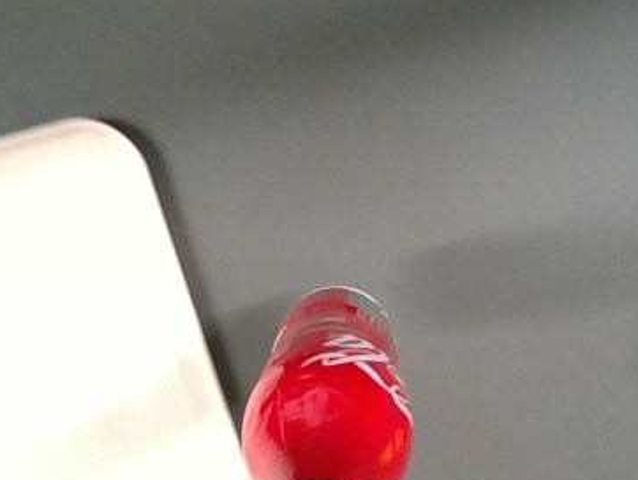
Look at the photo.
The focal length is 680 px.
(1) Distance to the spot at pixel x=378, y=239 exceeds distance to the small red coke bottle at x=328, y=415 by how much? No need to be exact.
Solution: 9 inches
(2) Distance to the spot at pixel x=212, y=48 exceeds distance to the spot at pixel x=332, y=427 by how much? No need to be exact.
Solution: 8 inches
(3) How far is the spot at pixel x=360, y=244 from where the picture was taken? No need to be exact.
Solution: 16 inches
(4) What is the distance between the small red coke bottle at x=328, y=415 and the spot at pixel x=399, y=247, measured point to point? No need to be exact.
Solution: 9 inches
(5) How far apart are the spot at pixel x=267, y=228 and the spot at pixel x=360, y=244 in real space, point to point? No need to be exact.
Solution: 2 inches
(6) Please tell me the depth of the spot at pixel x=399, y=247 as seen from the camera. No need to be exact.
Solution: 16 inches
